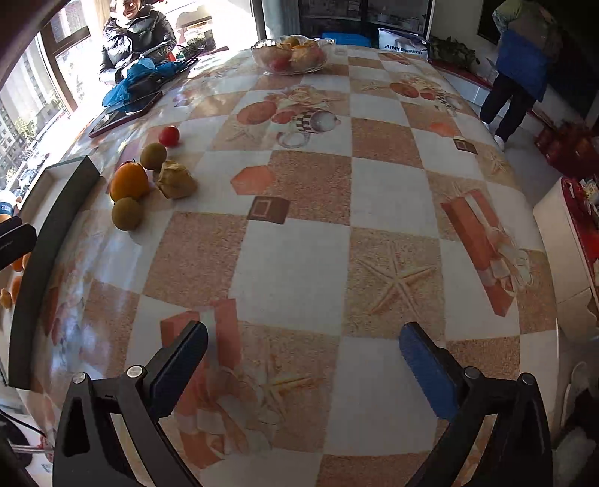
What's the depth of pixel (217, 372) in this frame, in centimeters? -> Somewhere near 10.5 centimeters.
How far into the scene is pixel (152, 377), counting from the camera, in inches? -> Pixel (152, 377) sits about 2.4 inches away.
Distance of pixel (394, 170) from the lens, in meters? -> Looks like 0.160 meters.
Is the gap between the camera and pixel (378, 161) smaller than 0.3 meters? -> Yes.
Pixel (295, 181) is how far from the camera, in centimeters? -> The depth is 15.6 centimeters.
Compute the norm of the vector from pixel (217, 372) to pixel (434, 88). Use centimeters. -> Just about 41.4 centimeters.
